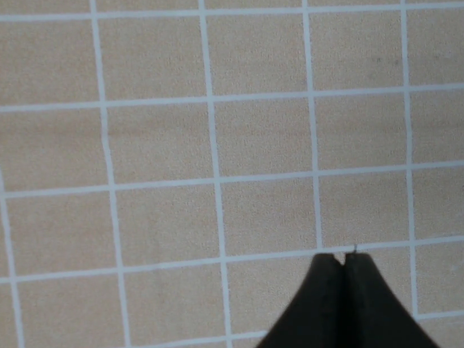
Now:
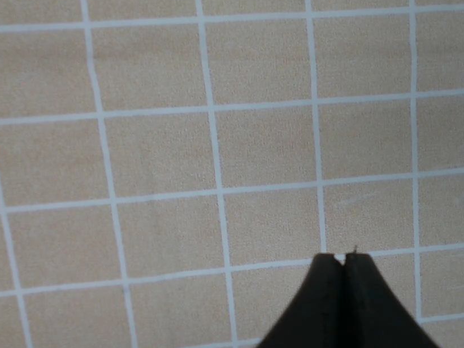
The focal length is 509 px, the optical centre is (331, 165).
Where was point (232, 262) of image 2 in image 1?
[233, 330]
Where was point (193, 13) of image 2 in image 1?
[203, 93]
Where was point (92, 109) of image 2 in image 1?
[105, 182]
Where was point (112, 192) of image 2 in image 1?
[119, 262]
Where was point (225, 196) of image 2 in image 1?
[228, 264]
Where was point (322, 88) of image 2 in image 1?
[322, 161]
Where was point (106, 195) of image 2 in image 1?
[113, 264]
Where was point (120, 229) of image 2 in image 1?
[125, 298]
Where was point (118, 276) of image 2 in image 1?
[122, 344]
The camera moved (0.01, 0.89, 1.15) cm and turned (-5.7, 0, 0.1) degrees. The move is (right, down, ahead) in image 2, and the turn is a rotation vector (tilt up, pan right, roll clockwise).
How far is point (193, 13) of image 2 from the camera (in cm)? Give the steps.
Same point in image 1: (203, 93)
Lens distortion: small
With the camera's turn undone = (203, 93) rotated by (5.7, 0, -0.1) degrees = (200, 41)
Disparity in y = 41 - 13 = 28 px
Pixels from centre = 41 - 165 = -124 px
Depth = (focal length × move down - pixels from centre × move ahead) / disparity = (509 × 0.89 - (-124) × 1.15) / 28 = (453.01 - (-142.6)) / 28 = 595.61 / 28 = 21.3 cm
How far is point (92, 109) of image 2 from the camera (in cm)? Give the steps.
Same point in image 1: (105, 182)
Lens distortion: small
With the camera's turn undone = (105, 182) rotated by (5.7, 0, -0.1) degrees = (105, 132)
Disparity in y = 132 - 109 = 23 px
Pixels from centre = 132 - 165 = -33 px
Depth = (focal length × move down - pixels from centre × move ahead) / disparity = (509 × 0.89 - (-33) × 1.15) / 23 = (453.01 - (-37.95)) / 23 = 490.96 / 23 = 21.3 cm
